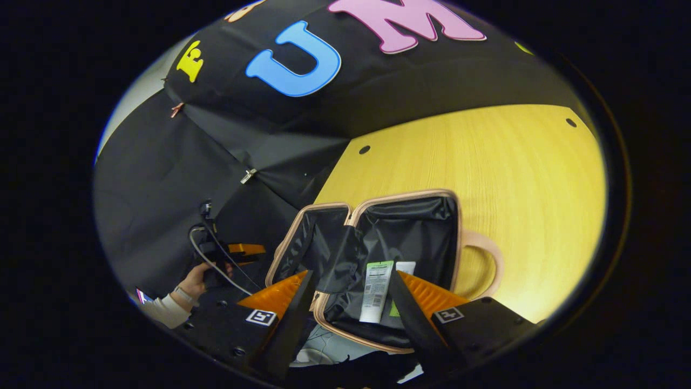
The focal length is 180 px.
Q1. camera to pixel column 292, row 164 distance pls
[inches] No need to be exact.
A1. 32 inches.

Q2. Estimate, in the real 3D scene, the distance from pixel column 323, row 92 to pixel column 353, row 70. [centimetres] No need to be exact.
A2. 15 centimetres.

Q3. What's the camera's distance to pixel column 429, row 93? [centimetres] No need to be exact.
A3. 42 centimetres.

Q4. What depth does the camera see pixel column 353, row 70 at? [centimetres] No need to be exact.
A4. 40 centimetres.

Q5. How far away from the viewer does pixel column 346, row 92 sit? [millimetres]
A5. 494 millimetres.

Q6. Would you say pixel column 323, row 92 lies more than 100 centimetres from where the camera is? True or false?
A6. False.

